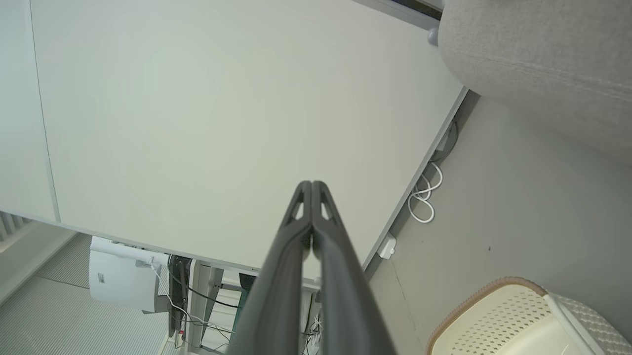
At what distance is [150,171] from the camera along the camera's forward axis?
76.6cm

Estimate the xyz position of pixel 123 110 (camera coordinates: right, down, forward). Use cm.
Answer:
(-53.9, -18.7, 67.1)

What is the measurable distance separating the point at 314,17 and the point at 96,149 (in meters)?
0.75

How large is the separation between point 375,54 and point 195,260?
3.353ft

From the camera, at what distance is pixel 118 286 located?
1.12 m

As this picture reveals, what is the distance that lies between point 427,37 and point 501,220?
489 mm

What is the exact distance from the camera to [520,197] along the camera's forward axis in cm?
51.8

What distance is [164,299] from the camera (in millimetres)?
1196

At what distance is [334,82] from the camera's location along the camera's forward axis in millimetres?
661

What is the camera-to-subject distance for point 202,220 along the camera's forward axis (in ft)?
2.84

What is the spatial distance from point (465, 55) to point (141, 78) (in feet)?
2.43

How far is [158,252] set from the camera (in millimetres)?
1042

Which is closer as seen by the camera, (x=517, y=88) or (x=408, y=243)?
(x=517, y=88)

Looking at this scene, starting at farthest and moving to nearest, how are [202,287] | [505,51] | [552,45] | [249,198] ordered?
1. [202,287]
2. [249,198]
3. [505,51]
4. [552,45]

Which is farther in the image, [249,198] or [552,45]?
[249,198]

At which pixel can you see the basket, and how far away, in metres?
(504, 310), 0.407 metres

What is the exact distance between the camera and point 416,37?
0.62 meters

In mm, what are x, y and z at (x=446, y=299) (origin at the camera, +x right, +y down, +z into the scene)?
(359, 334, 642)

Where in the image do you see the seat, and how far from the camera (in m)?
(538, 54), 0.200 m
